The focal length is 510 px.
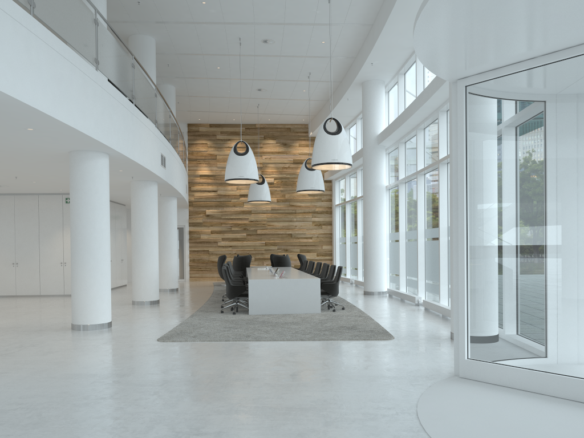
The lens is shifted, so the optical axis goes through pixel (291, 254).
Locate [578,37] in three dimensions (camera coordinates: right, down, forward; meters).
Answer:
(2.41, -1.82, 4.25)

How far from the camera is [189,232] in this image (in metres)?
21.5

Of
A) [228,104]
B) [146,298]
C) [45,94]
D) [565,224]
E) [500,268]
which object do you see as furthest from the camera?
[228,104]

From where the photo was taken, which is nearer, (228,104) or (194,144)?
(228,104)

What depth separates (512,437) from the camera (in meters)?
3.65

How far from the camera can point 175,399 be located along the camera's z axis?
15.3 ft

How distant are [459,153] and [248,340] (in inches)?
159

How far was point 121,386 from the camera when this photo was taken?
16.9 ft

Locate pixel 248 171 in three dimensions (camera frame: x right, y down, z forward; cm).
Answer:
(-107, -206, 1260)

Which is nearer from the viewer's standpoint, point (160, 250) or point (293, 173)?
point (160, 250)

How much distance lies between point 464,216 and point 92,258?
20.7ft

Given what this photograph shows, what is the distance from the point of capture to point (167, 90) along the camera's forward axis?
1630cm

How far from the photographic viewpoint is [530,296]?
4.79m

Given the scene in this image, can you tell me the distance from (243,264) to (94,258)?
8.81 meters

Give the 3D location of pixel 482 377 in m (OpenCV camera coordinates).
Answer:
(1.93, 1.25, 5.13)

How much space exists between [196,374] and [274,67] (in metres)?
11.5

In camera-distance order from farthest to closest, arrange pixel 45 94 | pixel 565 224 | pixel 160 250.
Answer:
pixel 160 250
pixel 45 94
pixel 565 224

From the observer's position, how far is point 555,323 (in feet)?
15.2

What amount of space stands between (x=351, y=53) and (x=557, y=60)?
10.1 m

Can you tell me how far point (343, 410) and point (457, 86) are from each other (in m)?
3.48

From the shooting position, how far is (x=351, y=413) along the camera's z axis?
422cm

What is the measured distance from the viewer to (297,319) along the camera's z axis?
9.65 meters
